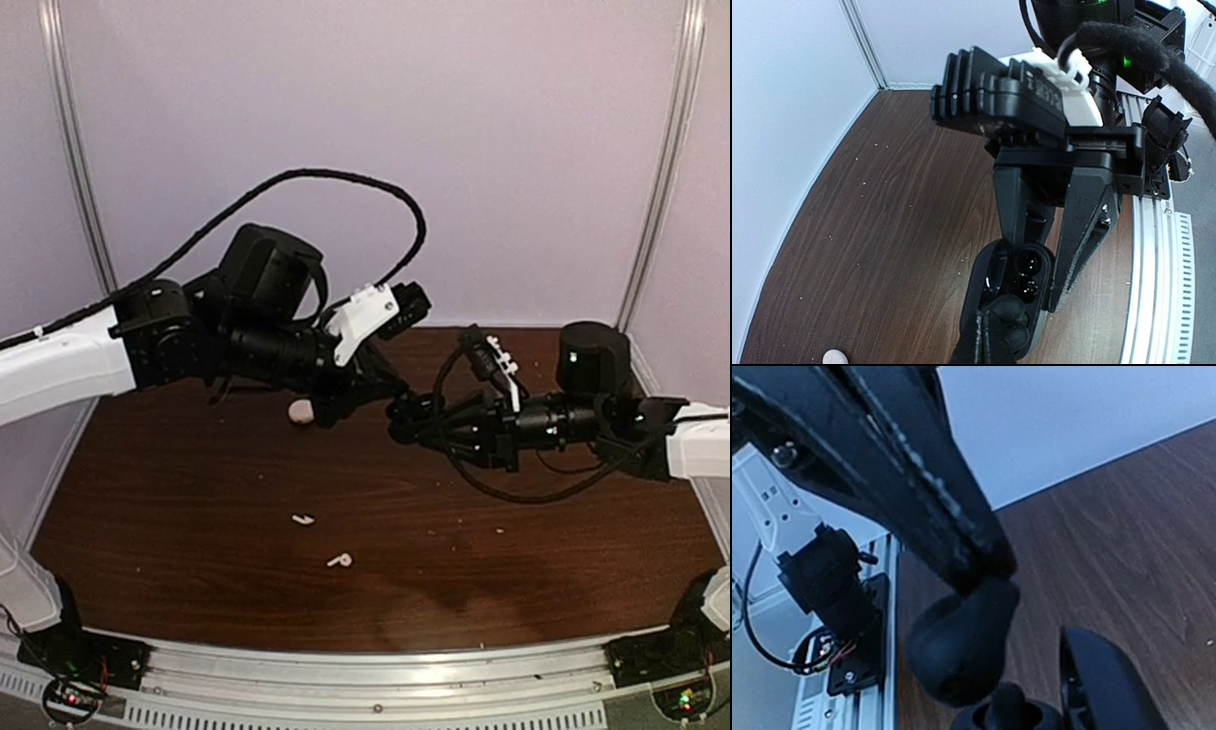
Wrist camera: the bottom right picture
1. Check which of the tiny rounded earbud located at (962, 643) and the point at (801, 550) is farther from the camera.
The point at (801, 550).
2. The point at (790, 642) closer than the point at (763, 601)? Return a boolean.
True
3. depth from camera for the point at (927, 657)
69 millimeters.
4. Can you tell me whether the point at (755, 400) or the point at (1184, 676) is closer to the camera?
The point at (755, 400).
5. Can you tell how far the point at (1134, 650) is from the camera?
416 millimeters.
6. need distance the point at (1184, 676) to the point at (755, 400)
380 millimeters.
